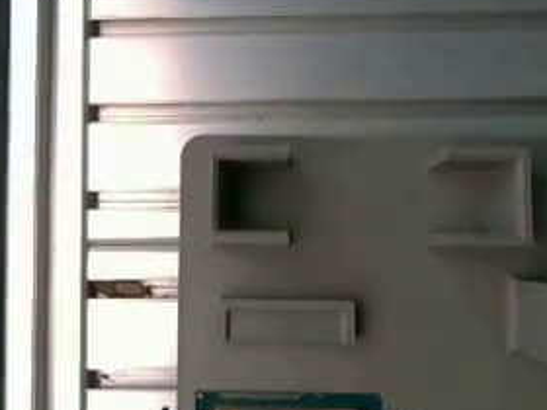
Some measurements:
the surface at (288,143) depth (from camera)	34.3cm
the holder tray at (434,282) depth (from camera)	33.9cm
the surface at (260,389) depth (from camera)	33.9cm
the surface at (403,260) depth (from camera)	34.0cm
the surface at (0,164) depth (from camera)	118.6cm
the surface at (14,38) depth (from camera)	34.8cm
